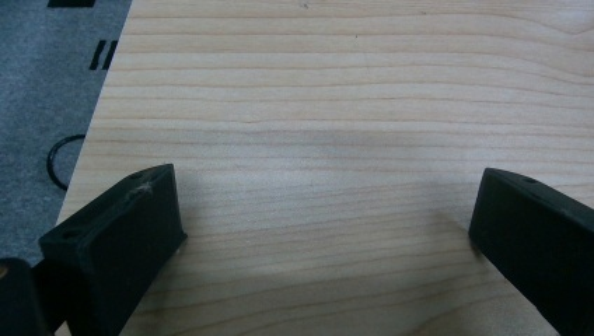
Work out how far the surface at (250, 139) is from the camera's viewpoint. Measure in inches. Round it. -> Approx. 4 in.
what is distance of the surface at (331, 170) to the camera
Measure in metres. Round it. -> Approx. 0.11 m.
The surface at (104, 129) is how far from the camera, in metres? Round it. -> Approx. 0.12 m.
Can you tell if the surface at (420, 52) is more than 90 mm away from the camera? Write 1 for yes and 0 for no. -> 1
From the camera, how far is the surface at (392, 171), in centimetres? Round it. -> Approx. 11 cm.
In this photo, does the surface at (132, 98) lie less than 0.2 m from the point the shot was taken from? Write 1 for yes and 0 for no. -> 1
